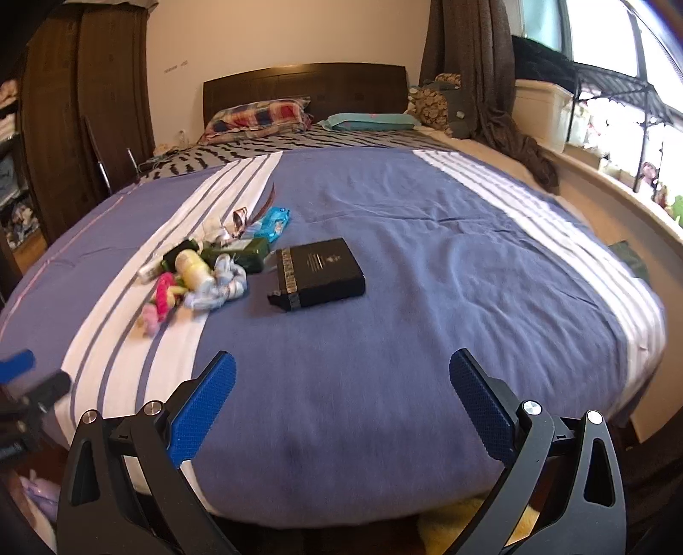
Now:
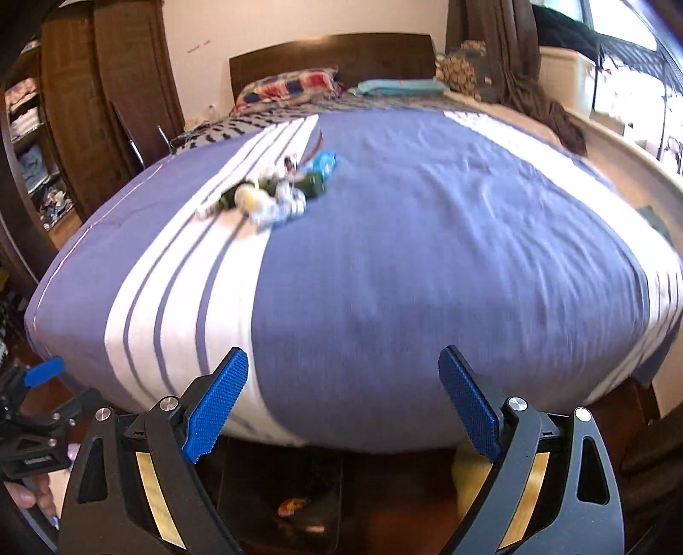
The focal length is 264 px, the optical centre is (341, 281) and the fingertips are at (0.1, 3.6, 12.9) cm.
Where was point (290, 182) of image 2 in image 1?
[230, 254]
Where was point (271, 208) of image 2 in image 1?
[208, 288]
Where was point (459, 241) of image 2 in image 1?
[417, 337]
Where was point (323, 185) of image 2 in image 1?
[269, 255]
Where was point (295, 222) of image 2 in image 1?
[234, 303]
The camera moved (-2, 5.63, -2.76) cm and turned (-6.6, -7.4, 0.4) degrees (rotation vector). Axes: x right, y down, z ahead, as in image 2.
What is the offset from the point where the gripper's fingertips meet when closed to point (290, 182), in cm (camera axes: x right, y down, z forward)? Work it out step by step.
Same point in image 1: (230, 254)
Lens distortion: too large to triangulate
Depth ≈ 29.8 cm
Right of the camera ≈ -6.2 cm
Down from the camera ≈ -11.8 cm
Offset = (right, down, depth) − fingertips = (-6.2, -11.8, 29.8) − (0.1, 3.6, 12.9) = (-6.3, -15.4, 16.9) cm
Between the fingers? no
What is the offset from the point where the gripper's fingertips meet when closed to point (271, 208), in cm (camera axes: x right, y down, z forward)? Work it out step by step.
Same point in image 1: (208, 288)
Lens distortion: too large to triangulate
Depth ≈ 26.2 cm
Right of the camera ≈ -7.3 cm
Down from the camera ≈ -7.6 cm
Offset = (right, down, depth) − fingertips = (-7.3, -7.6, 26.2) − (0.1, 3.6, 12.9) = (-7.4, -11.2, 13.3) cm
Between the fingers? no
